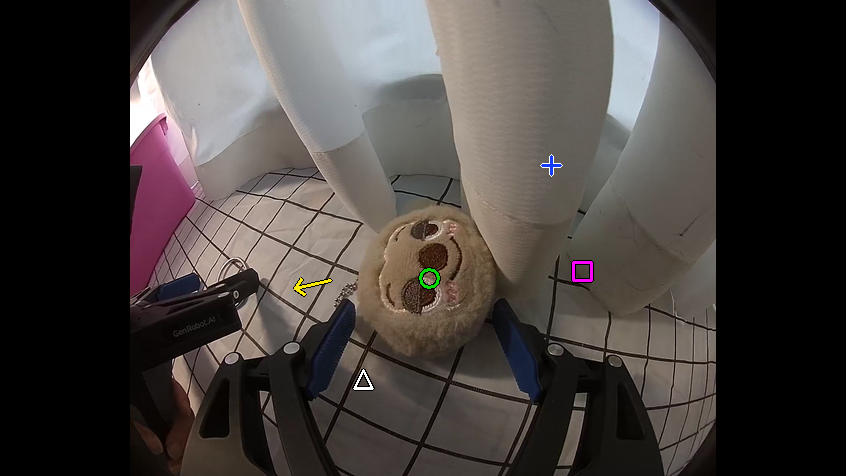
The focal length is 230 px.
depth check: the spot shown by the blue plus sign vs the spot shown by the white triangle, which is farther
spot shown by the white triangle

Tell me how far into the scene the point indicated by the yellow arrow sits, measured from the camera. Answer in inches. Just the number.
5.4

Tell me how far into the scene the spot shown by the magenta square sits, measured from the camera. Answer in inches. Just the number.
4.8

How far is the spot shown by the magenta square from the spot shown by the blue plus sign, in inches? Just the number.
4.2

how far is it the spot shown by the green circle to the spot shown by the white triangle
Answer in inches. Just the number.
2.7

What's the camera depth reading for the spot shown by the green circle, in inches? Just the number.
3.7

